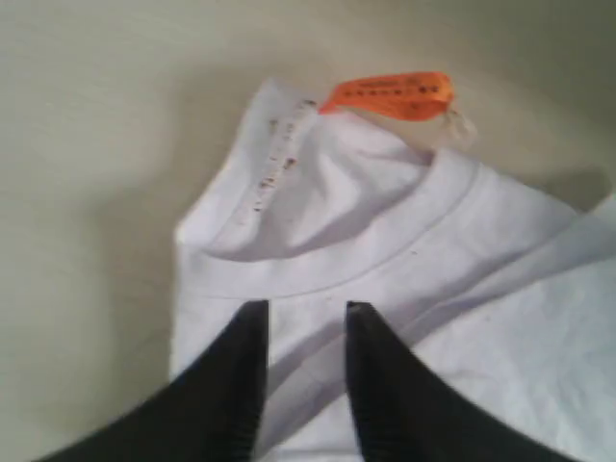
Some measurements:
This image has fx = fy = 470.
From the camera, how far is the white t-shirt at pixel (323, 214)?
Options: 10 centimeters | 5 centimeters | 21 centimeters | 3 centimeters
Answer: 21 centimeters
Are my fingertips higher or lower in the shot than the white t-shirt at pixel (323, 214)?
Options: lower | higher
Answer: lower
